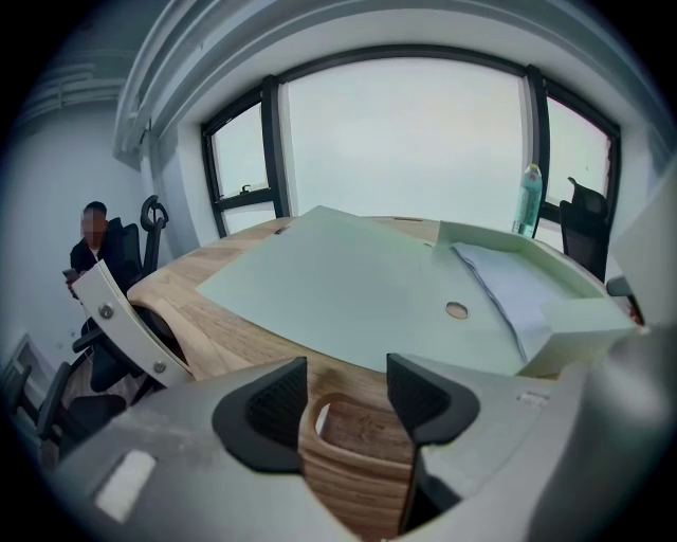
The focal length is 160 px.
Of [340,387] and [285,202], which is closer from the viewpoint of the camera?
[340,387]

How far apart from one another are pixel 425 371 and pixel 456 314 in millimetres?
126

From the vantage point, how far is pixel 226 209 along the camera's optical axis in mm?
1346

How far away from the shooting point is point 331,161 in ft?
2.977

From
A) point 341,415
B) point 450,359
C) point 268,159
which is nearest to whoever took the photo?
point 341,415

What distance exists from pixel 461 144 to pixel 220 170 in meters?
1.962

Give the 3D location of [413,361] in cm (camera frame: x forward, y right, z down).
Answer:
(7.5, 3.9, 4.8)

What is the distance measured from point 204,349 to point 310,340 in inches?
4.57

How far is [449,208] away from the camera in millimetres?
795

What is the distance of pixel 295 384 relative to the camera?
0.247ft

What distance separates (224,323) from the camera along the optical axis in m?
0.160

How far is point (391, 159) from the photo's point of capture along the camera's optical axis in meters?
0.785

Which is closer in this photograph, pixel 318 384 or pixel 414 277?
pixel 318 384

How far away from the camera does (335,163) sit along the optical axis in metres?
0.905

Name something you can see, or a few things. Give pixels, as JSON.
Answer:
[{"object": "person", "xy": [95, 245]}]

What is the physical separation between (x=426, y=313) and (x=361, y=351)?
0.277ft

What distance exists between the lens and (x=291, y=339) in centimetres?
14.1

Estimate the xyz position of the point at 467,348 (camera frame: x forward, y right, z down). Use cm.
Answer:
(11.5, 11.4, 6.9)
